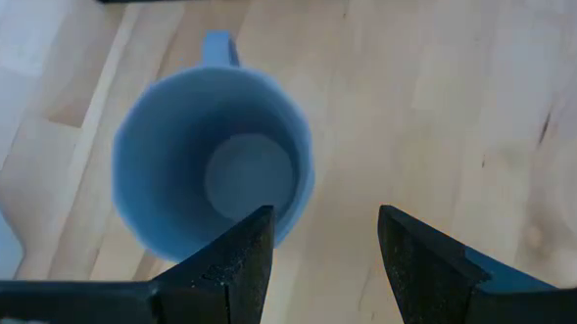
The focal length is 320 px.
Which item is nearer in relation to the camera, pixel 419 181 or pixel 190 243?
pixel 190 243

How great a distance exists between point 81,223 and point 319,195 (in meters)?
0.177

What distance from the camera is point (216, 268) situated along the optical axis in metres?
0.063

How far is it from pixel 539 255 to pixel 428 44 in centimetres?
17.5

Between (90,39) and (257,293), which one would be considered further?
(90,39)

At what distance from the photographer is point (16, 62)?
0.251 metres

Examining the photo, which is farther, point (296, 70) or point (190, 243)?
point (296, 70)

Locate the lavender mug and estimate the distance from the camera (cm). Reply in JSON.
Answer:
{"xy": [213, 157], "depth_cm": 23.2}

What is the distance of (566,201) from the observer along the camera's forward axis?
0.224 metres

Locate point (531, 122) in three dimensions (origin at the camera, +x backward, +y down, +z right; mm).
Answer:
(-232, -29, 183)

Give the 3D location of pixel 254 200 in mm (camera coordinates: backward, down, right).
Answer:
(-228, 27, -25)

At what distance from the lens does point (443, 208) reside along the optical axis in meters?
0.228

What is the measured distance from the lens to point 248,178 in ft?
0.754

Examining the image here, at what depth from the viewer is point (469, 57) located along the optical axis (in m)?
0.239

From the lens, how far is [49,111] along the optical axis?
246 mm

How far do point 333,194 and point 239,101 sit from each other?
100 millimetres

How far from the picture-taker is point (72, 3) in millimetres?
256

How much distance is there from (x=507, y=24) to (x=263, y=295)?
276mm
